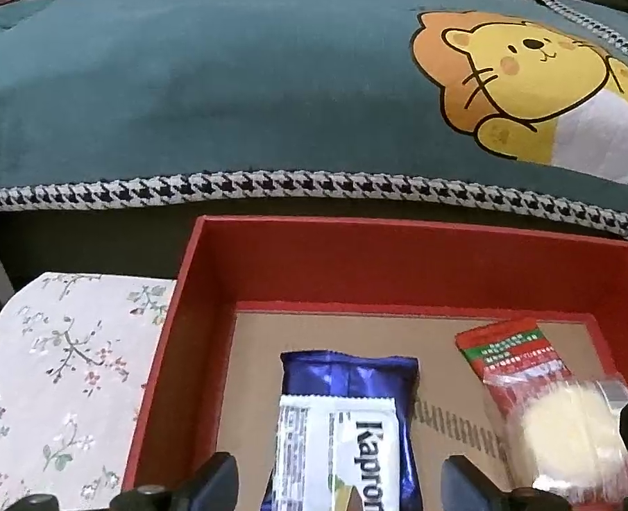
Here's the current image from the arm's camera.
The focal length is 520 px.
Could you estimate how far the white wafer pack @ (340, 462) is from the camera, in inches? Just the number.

8.8

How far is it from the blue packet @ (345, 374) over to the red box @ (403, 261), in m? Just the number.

0.084

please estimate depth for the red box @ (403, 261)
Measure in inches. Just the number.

12.6

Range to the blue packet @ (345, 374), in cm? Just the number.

27.9

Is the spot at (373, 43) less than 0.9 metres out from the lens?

yes

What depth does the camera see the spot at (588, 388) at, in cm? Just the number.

22.9

